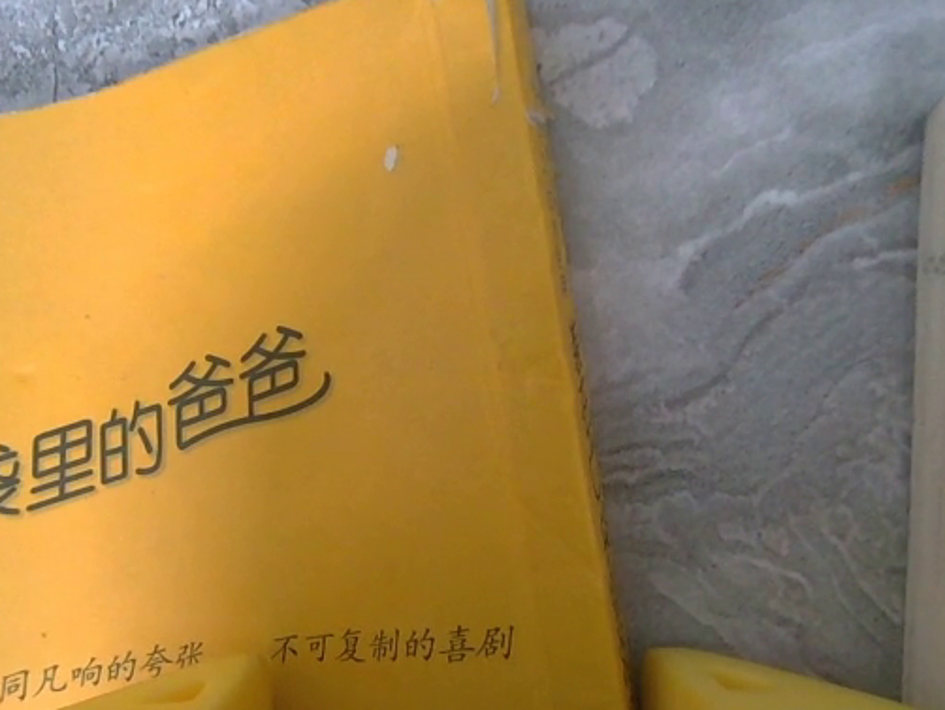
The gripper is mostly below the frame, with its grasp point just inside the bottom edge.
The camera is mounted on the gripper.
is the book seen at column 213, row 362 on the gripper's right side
no
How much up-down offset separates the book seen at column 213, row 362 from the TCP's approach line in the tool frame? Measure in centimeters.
3.8cm up
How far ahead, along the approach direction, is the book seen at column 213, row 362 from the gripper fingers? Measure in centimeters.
1.5cm
